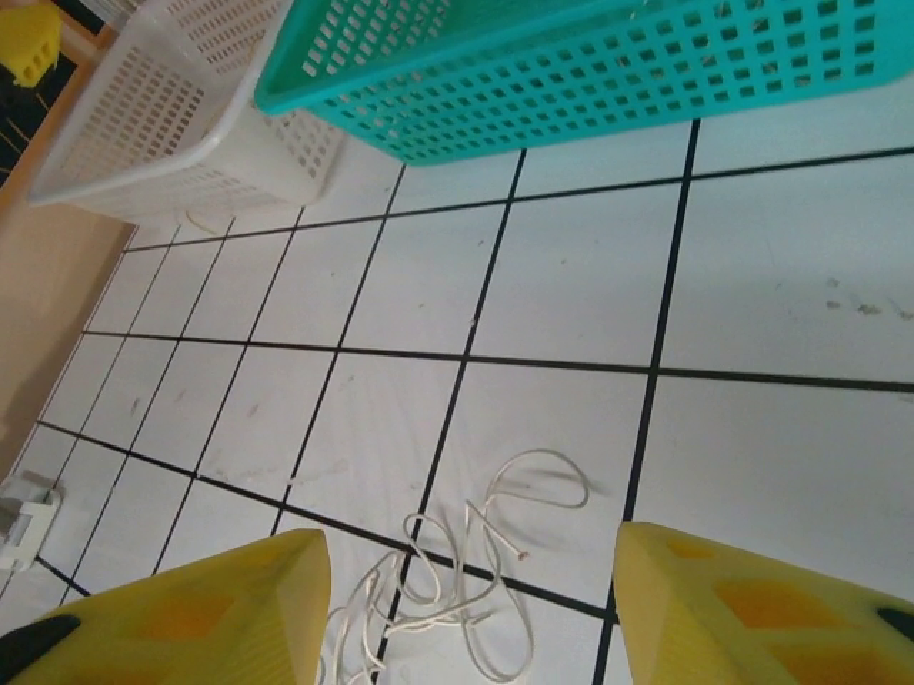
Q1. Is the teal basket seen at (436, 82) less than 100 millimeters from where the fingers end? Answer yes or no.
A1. No.

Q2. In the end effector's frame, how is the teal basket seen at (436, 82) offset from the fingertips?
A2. 13 millimeters to the left; 66 millimeters up; 238 millimeters forward.

